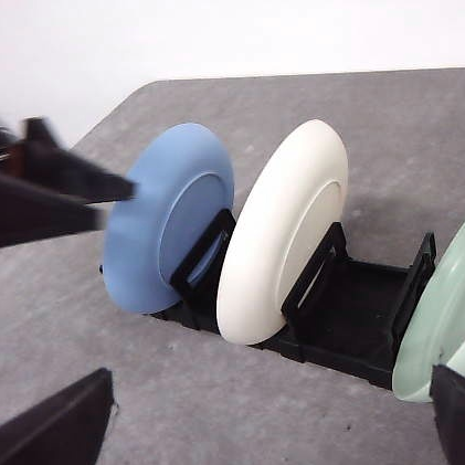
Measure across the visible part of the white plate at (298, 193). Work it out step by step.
Physical span ~ 18.2 cm
Opposite edges: (225, 337), (334, 131)
Apparent span = sqrt((334 - 225)**2 + (337 - 131)**2) = 233 px
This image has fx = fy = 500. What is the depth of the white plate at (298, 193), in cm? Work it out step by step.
Distance = focal length * physical span / apparent span = 500 * 18.2 / 233 = 39.1 cm
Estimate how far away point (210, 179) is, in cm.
48.7
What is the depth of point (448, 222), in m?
0.51
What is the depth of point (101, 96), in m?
1.22
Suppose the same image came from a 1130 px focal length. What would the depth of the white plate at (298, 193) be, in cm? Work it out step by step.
Distance = focal length * physical span / apparent span = 1130 * 18.2 / 233 = 88.3 cm
